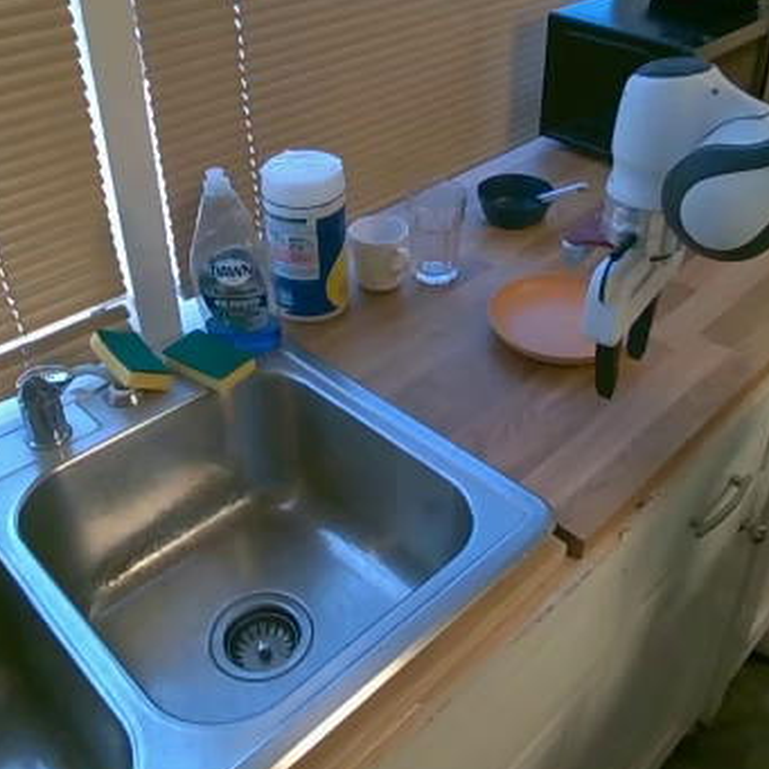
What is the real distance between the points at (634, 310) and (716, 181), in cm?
21.2
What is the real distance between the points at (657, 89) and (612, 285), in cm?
18.3
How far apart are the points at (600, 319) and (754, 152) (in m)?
0.224
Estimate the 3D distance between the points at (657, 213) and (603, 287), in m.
0.088
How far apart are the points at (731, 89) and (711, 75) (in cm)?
2.2
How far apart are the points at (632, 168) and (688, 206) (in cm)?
11.4
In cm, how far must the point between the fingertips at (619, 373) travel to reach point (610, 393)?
4.8
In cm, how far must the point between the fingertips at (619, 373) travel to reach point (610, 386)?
5.2
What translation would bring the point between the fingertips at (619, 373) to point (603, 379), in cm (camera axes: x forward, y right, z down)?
-4.6, -2.9, 0.1
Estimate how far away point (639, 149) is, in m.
0.831
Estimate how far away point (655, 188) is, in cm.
84.4
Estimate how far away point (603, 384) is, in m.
0.957
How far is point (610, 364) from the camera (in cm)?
93.4
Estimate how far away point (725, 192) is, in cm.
72.0
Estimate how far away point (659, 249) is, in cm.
87.2
